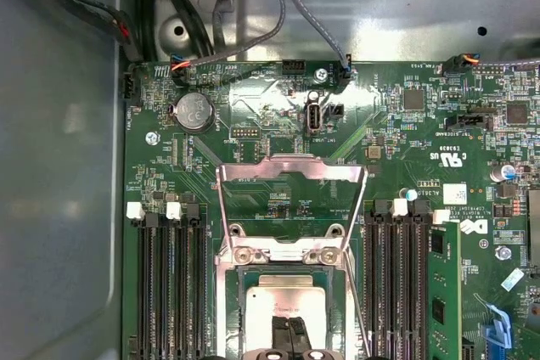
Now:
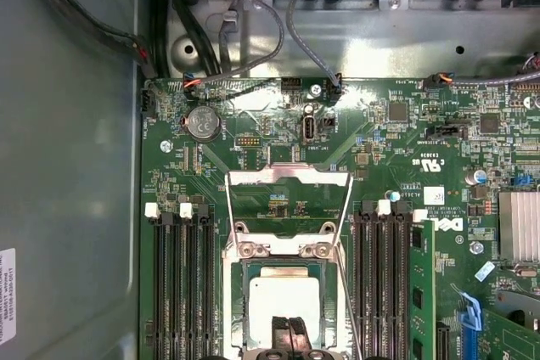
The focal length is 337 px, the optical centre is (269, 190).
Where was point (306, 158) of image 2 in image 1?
[311, 151]
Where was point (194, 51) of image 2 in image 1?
[184, 32]
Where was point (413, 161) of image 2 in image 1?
[432, 155]
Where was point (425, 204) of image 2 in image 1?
[445, 203]
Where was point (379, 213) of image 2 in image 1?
[395, 214]
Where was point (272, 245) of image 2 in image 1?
[272, 250]
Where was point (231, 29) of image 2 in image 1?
[226, 8]
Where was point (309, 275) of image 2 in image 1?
[314, 284]
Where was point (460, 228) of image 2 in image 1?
[485, 231]
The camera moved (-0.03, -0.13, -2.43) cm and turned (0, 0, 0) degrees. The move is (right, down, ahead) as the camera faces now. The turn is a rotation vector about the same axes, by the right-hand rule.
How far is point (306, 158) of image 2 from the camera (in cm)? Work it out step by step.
Match in image 1: (311, 151)
Lens distortion: small
Corrected for the turn = (311, 151) rotated by (0, 0, 0) degrees = (311, 151)
Shift in y = 151 - 158 = -7 px, too small to triangulate
Depth by eye ≈ 21.2 cm
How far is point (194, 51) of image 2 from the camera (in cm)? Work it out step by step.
Match in image 1: (184, 32)
Lens distortion: small
Corrected for the turn = (184, 32) rotated by (0, 0, 0) degrees = (184, 32)
Shift in y = 32 - 51 = -19 px
Pixels from centre = 32 - 190 = -158 px
Depth = (focal length × move down - pixels from centre × move ahead) / shift = (337 × (-0.13) - (-158) × (-2.43)) / (-19) = (-43.81 - 383.94) / (-19) = -427.75 / (-19) = 22.5 cm
